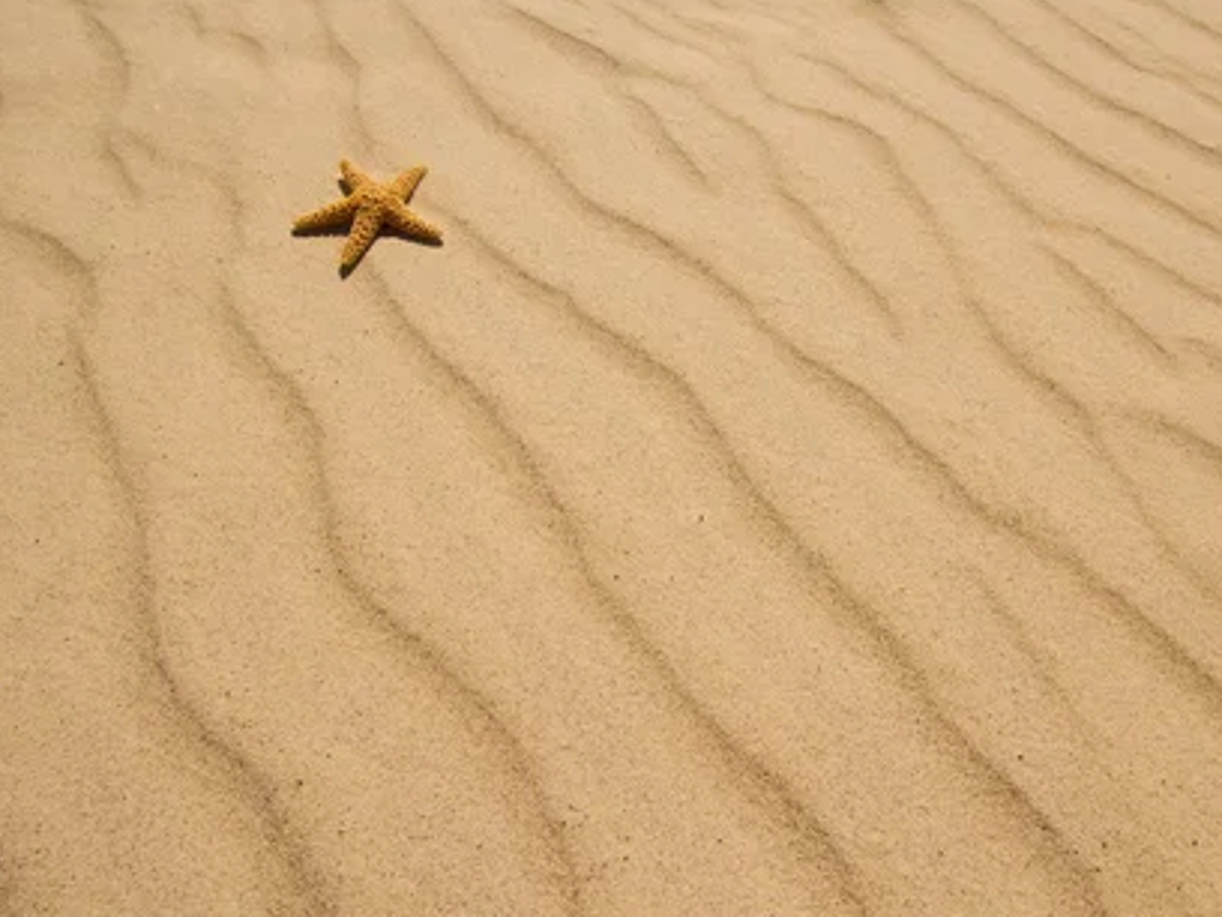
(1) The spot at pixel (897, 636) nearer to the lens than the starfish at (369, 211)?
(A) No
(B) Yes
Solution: B
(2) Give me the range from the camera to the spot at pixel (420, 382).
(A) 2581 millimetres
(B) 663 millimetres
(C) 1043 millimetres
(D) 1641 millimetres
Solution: C
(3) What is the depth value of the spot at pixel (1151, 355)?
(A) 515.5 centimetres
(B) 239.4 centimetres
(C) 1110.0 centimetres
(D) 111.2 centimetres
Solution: D
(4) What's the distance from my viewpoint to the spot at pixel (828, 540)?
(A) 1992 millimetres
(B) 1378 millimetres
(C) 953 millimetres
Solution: C
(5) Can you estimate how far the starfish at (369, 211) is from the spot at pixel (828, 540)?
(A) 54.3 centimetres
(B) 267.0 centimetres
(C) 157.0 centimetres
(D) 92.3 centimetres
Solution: A
